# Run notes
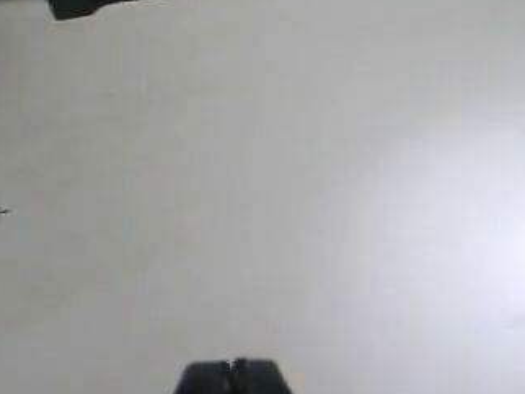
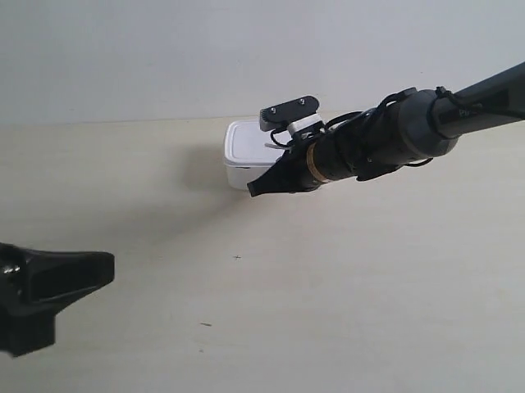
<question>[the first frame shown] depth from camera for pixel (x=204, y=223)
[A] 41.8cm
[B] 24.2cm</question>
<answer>[A] 41.8cm</answer>
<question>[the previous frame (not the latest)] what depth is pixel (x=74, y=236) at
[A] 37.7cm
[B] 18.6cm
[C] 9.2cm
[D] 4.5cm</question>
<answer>[A] 37.7cm</answer>
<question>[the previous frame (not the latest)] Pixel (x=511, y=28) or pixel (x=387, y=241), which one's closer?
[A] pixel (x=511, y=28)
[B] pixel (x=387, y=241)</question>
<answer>[B] pixel (x=387, y=241)</answer>
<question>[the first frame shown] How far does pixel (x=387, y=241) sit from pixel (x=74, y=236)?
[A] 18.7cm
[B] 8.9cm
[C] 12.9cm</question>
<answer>[A] 18.7cm</answer>
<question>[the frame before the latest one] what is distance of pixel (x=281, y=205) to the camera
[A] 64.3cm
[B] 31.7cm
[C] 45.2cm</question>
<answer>[C] 45.2cm</answer>
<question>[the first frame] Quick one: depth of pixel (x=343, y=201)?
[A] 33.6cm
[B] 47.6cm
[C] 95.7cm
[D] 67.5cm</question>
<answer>[B] 47.6cm</answer>
